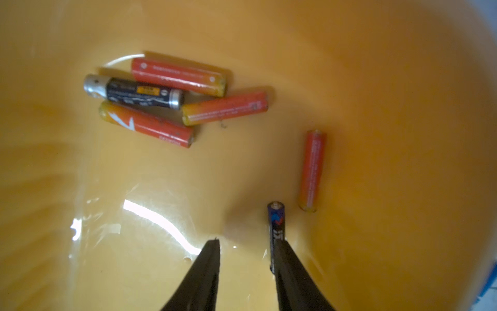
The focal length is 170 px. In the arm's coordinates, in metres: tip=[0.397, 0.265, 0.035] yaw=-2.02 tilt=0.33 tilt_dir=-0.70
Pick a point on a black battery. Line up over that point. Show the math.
Black battery: pixel (118, 90)
Going straight down, the gripper lands at: (245, 233)
Gap right in the picture ~ -0.062 m
Gap up in the picture ~ 0.078 m
Picture right, in the arm's axes = (cos(yaw), sin(yaw)) = (cos(-2.02), sin(-2.02)) = (-0.434, -0.901)
Picture up, in the arm's axes = (-sin(yaw), cos(yaw)) = (0.901, -0.434)
Move = gap right * picture right + gap up * picture up = -0.062 * (-0.434, -0.901) + 0.078 * (0.901, -0.434) = (0.097, 0.022) m
New position = tip + move = (0.397, 0.265) + (0.097, 0.022) = (0.494, 0.287) m
Distance to move = sqrt(0.097**2 + 0.022**2) = 0.099 m
Already lined up (within 0.02 m)? 0.099 >= 0.02, so no
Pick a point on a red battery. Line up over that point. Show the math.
Red battery: pixel (119, 114)
Going straight down, the gripper lands at: (245, 233)
Gap right in the picture ~ -0.062 m
Gap up in the picture ~ 0.068 m
Picture right, in the arm's axes = (cos(yaw), sin(yaw)) = (cos(-2.02), sin(-2.02)) = (-0.434, -0.901)
Picture up, in the arm's axes = (-sin(yaw), cos(yaw)) = (0.901, -0.434)
Move = gap right * picture right + gap up * picture up = -0.062 * (-0.434, -0.901) + 0.068 * (0.901, -0.434) = (0.088, 0.026) m
New position = tip + move = (0.397, 0.265) + (0.088, 0.026) = (0.485, 0.291) m
Distance to move = sqrt(0.088**2 + 0.026**2) = 0.092 m
Already lined up (within 0.02 m)? 0.092 >= 0.02, so no
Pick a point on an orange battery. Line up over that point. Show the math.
Orange battery: pixel (316, 137)
Going straight down, the gripper lands at: (245, 233)
Gap right in the picture ~ 0.038 m
Gap up in the picture ~ 0.057 m
Picture right, in the arm's axes = (cos(yaw), sin(yaw)) = (cos(-2.02), sin(-2.02)) = (-0.434, -0.901)
Picture up, in the arm's axes = (-sin(yaw), cos(yaw)) = (0.901, -0.434)
Move = gap right * picture right + gap up * picture up = 0.038 * (-0.434, -0.901) + 0.057 * (0.901, -0.434) = (0.035, -0.059) m
New position = tip + move = (0.397, 0.265) + (0.035, -0.059) = (0.432, 0.206) m
Distance to move = sqrt(0.035**2 + (-0.059)**2) = 0.069 m
Already lined up (within 0.02 m)? 0.069 >= 0.02, so no
